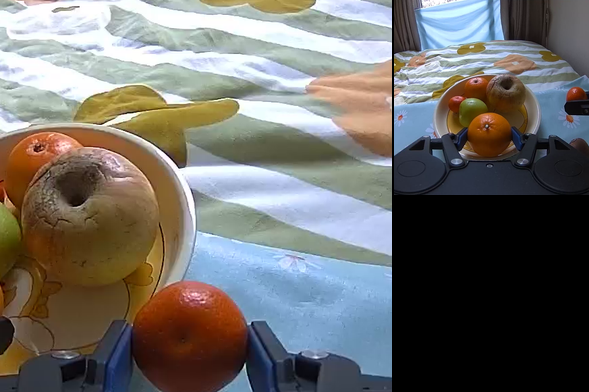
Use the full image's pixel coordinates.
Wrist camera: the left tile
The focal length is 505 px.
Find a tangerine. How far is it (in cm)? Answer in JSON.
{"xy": [191, 338], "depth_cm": 12.9}
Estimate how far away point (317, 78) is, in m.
0.754
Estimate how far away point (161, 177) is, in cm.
30.1
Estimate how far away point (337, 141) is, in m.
0.618
